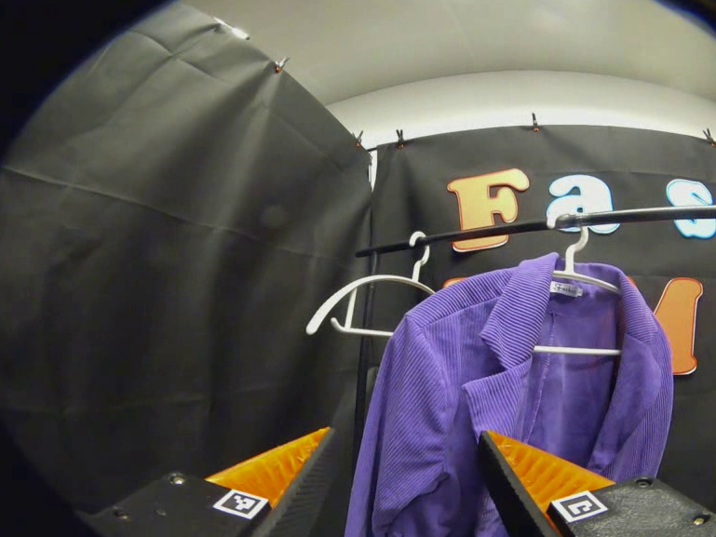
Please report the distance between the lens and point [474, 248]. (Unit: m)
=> About 0.731 m from the camera.
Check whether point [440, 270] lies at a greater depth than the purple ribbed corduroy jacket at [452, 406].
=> yep
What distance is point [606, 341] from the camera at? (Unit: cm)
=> About 23.2 cm from the camera.
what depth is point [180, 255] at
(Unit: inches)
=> Looks like 17.2 in.
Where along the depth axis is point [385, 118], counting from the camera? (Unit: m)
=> 1.360 m.
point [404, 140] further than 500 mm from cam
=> yep
